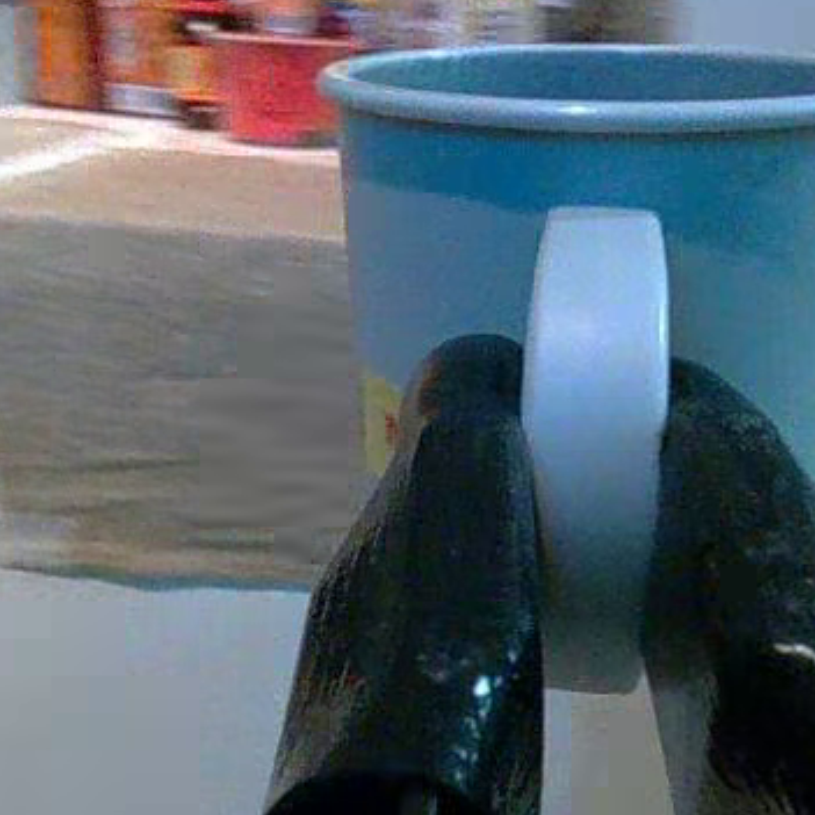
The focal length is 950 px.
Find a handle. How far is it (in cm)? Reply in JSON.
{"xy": [593, 435], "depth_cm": 7.5}
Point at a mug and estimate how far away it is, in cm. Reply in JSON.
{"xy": [628, 247], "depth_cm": 8.9}
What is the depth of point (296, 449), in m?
0.476
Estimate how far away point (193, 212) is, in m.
0.473
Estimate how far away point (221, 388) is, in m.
0.467
